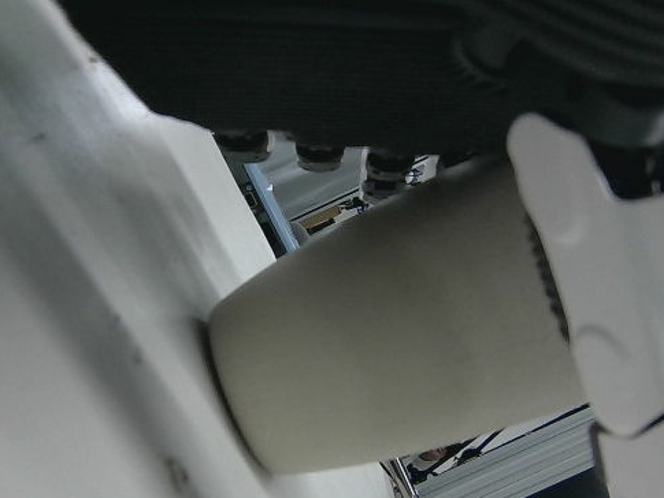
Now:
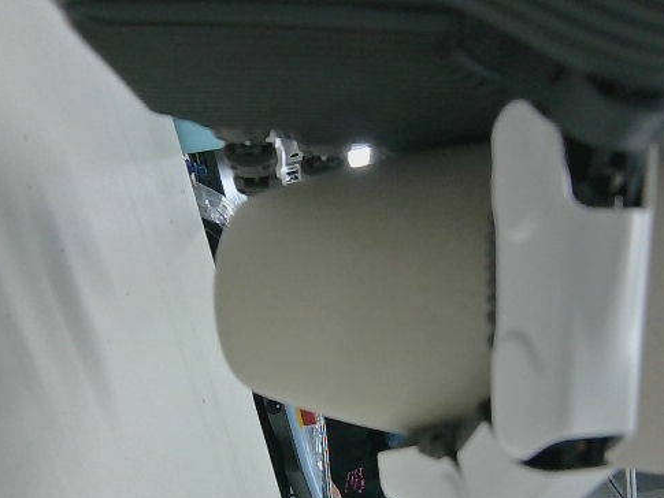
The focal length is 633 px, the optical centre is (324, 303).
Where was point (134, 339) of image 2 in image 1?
[213, 211]
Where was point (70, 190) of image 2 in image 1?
hidden
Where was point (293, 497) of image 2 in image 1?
hidden
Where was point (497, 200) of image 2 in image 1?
moved
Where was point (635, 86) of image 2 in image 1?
on the gripper
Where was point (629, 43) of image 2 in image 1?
on the gripper
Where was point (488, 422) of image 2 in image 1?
on the gripper
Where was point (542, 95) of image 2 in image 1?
on the gripper
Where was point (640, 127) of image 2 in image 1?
on the gripper
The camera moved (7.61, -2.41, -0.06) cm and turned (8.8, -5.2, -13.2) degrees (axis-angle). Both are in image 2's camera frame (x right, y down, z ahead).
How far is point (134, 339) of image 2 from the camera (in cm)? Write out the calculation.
In image 1: (213, 211)
Lens distortion: small
Without the rotation = (213, 211) rotated by (-8.8, 5.2, 13.2) degrees = (284, 293)
Parallax in x = 284 - 134 = 150 px
Pixels from centre = 284 - 324 = -40 px
Depth = (focal length × move right - pixels from centre × move ahead) / parallax = (633 × 7.61 - (-40) × (-0.06)) / 150 = (4817.13 - 2.4) / 150 = 4814.73 / 150 = 32.1 cm
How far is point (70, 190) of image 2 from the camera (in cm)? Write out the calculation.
In image 1: hidden, so can't triangulate
Estimated depth ≈ 28.2 cm
